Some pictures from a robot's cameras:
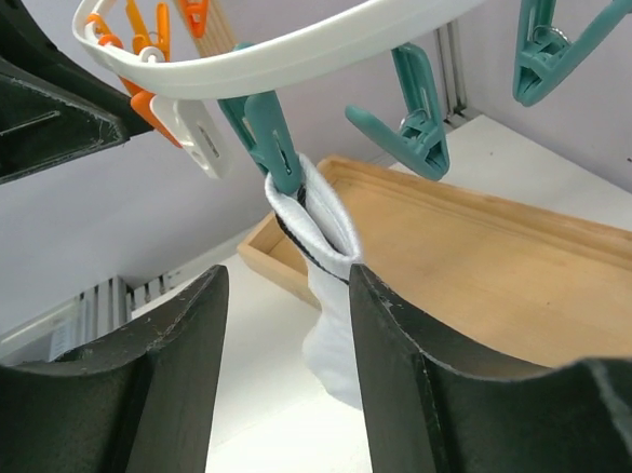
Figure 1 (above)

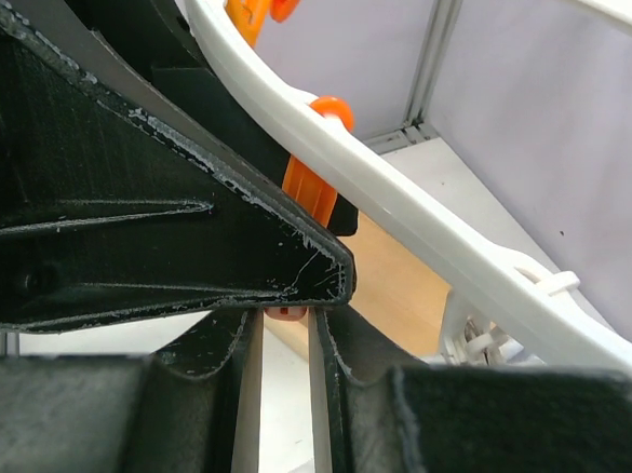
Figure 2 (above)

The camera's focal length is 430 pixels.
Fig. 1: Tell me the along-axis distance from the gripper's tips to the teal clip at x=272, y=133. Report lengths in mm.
45 millimeters
